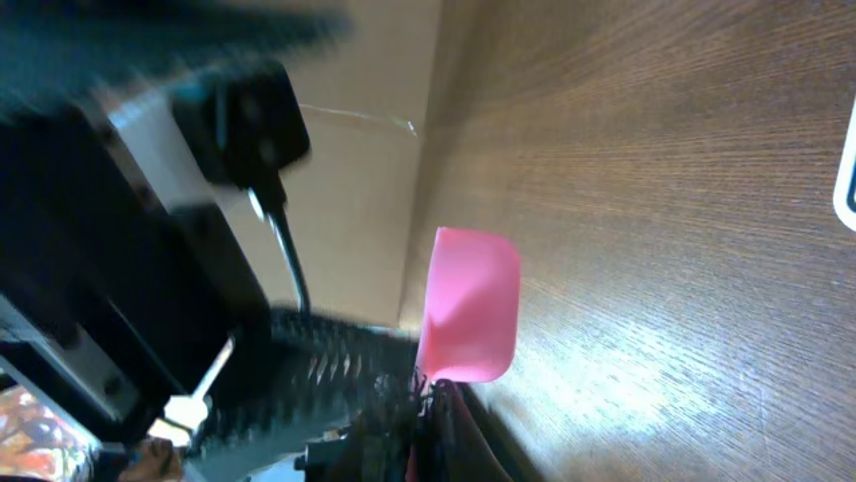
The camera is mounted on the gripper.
Grasp planning: width of the pink scoop at x=468, y=336 (metres)? 0.023m
At what distance from the camera does the pink scoop at x=468, y=336 appear (metres)? 0.106m
How long is the pink scoop at x=468, y=336, measured along its longest visible side (metres)? 0.039m
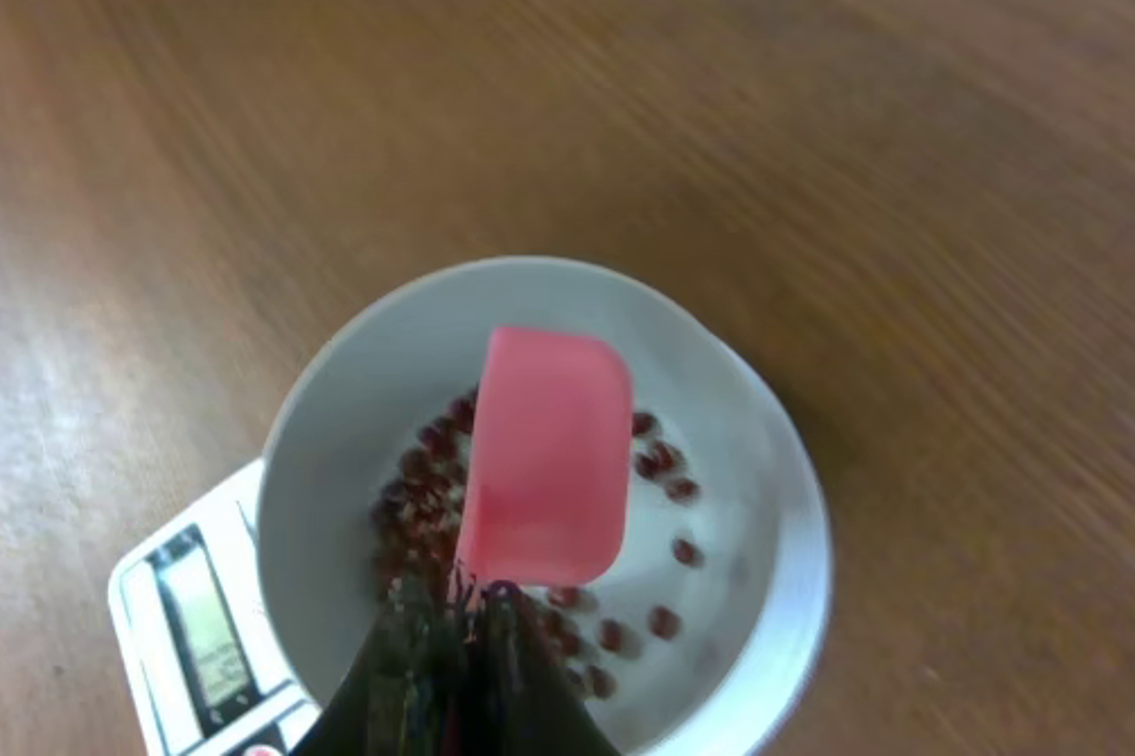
At what distance from the camera does the pink scoop at x=544, y=522 appear (metres)? 0.107m
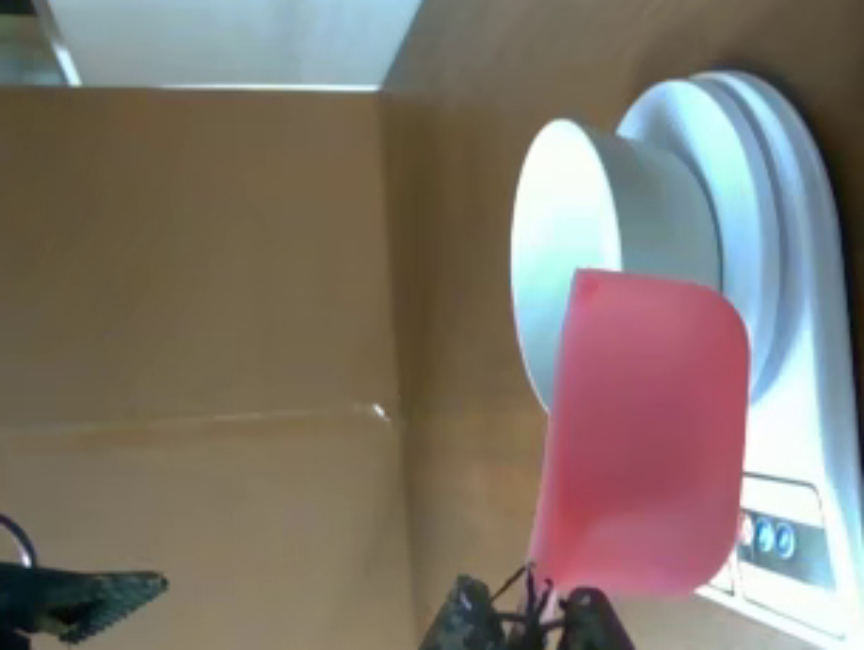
At what distance from the camera does the pink scoop at x=639, y=504 appear (metres)? 0.106m
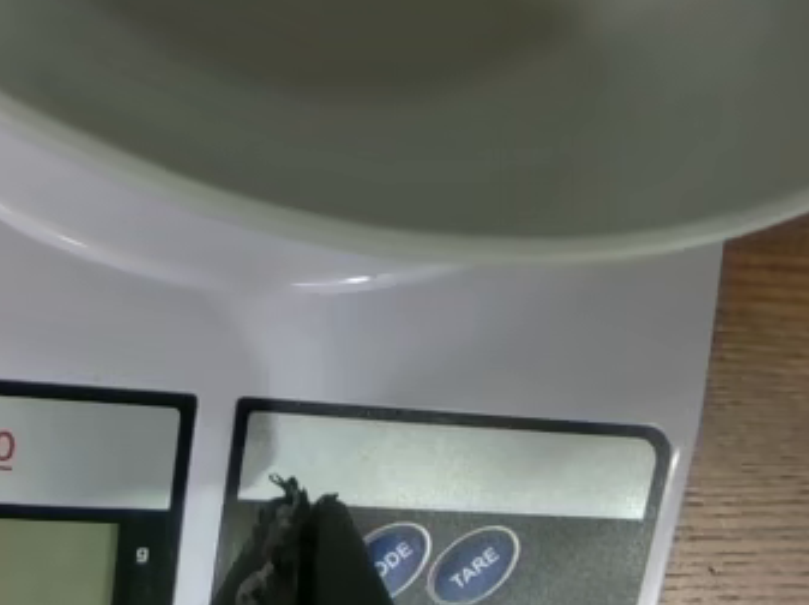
At what distance from the camera does the TARE button at x=471, y=572 appear (metres)? 0.119m
